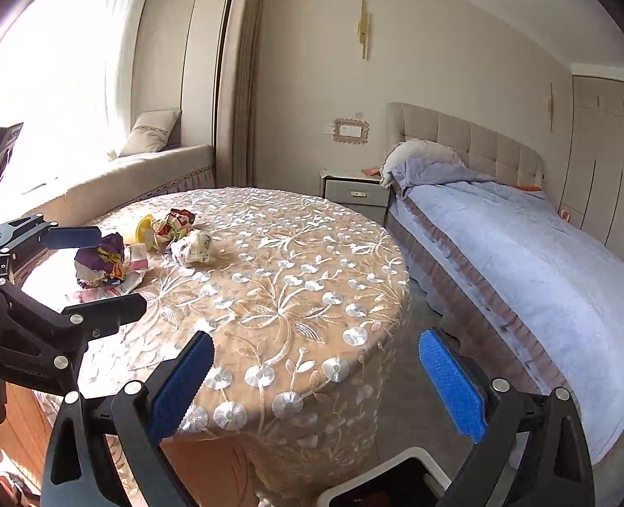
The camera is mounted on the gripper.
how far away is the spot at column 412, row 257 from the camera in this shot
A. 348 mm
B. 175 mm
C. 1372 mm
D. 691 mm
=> C
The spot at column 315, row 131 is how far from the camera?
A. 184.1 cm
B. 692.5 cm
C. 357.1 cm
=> A
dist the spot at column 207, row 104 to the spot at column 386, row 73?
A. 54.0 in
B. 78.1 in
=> A
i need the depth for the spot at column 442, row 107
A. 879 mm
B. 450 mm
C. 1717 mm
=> C
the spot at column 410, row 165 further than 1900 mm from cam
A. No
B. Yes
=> A
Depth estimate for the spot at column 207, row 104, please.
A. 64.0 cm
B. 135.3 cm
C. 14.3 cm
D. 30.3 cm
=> B
